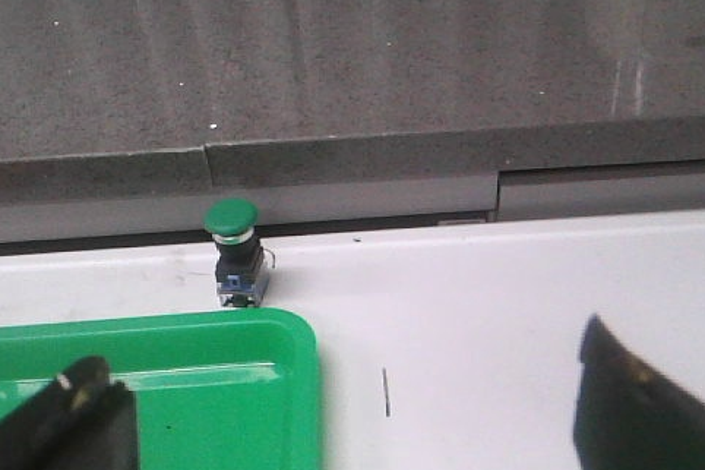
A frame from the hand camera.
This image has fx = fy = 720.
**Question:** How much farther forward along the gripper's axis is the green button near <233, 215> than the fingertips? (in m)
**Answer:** 0.364 m

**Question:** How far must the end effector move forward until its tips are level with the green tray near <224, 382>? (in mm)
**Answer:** 299 mm

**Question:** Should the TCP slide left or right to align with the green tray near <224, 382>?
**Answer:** Left

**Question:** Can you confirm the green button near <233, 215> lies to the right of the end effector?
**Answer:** Nope

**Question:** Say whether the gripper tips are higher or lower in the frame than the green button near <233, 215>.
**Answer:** Lower

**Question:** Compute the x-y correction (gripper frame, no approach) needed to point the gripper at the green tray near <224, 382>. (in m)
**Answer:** Left 0.077 m / down 0.200 m

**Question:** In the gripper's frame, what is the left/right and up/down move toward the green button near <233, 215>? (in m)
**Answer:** Left 0.076 m / down 0.110 m

